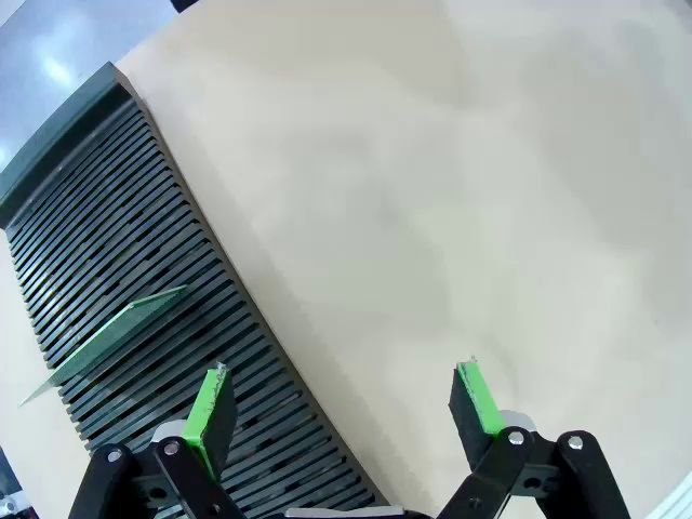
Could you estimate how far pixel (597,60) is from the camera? Roughly 10.0 inches from the viewpoint.
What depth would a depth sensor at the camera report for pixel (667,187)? It's 9.2 inches away.
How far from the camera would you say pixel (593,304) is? 9.0 inches, roughly.
